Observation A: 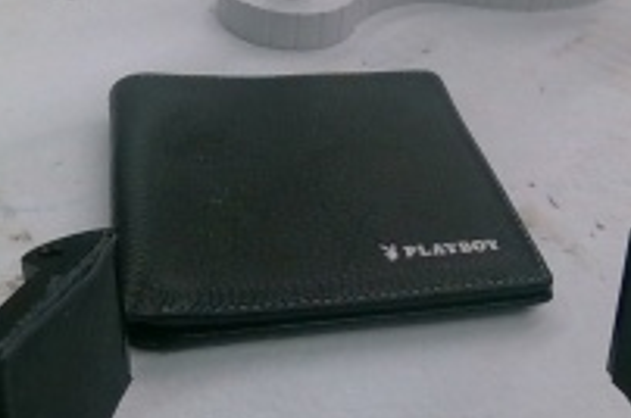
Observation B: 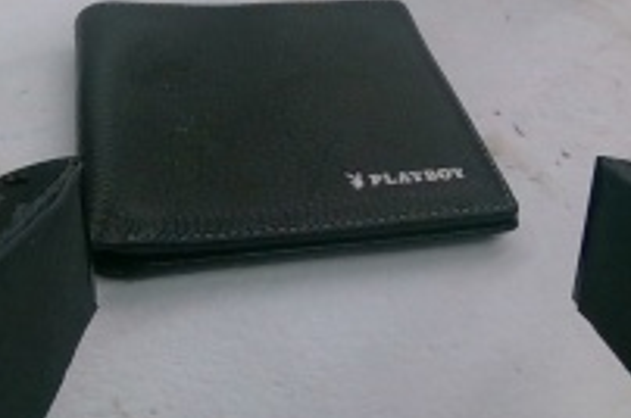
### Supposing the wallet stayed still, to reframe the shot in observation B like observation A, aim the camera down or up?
Up

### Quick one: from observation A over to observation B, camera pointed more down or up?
Down

